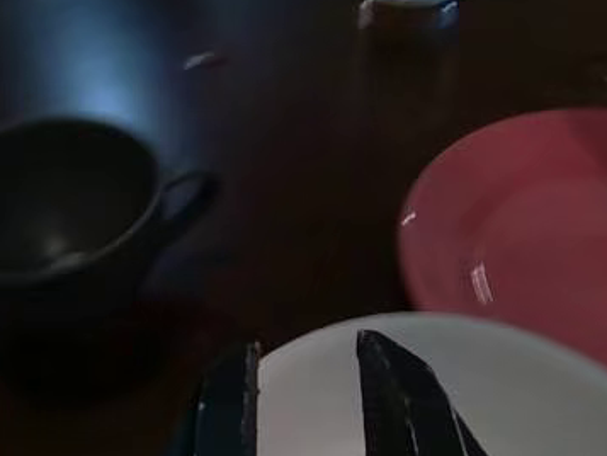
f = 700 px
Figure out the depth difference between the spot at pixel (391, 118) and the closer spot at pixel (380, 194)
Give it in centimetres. 5.4
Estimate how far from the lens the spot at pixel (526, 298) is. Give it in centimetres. 30.3
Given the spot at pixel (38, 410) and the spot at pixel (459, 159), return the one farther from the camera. spot at pixel (459, 159)
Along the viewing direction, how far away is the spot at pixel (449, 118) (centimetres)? 40.1
